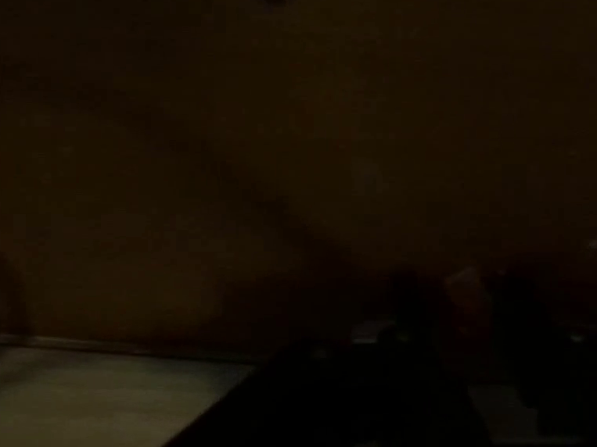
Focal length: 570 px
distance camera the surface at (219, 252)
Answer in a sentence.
Seen from the camera, the surface at (219, 252) lies at a depth of 159 millimeters.

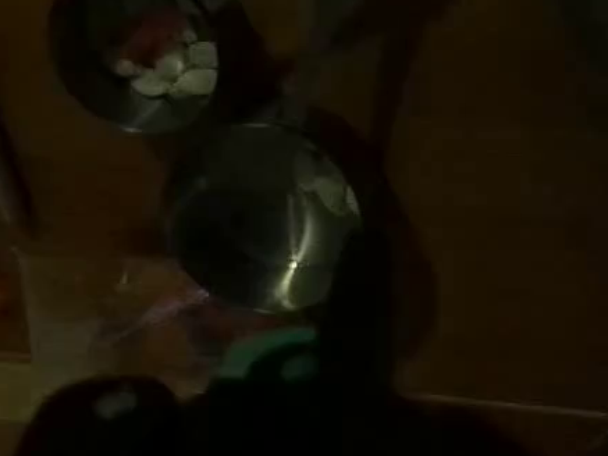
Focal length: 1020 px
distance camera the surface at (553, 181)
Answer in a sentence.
Seen from the camera, the surface at (553, 181) lies at a depth of 427 millimeters.

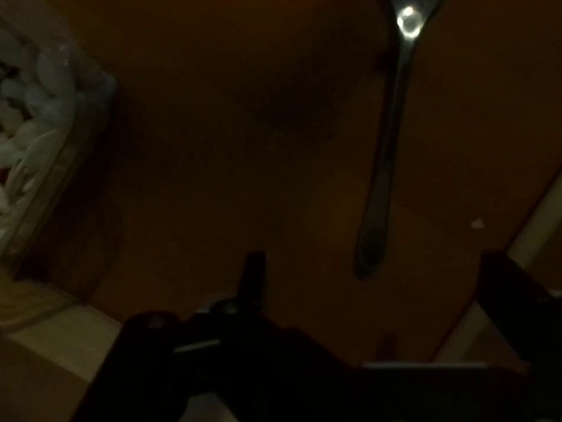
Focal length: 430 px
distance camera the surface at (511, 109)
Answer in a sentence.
Seen from the camera, the surface at (511, 109) lies at a depth of 195 millimeters.

